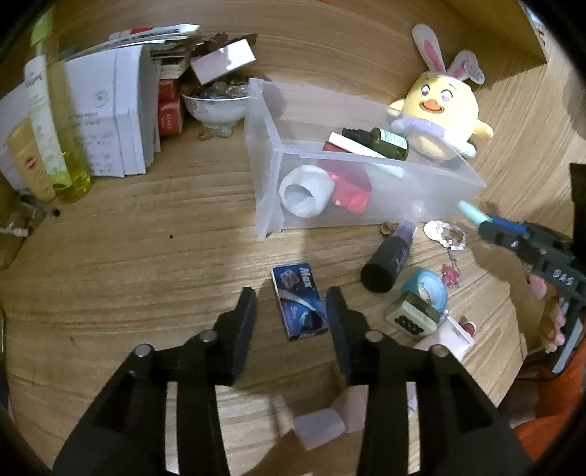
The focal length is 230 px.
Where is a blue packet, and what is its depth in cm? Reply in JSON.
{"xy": [300, 301], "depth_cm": 13.7}
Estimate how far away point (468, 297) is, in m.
0.174
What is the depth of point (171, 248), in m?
0.148
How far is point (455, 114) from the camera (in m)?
0.265
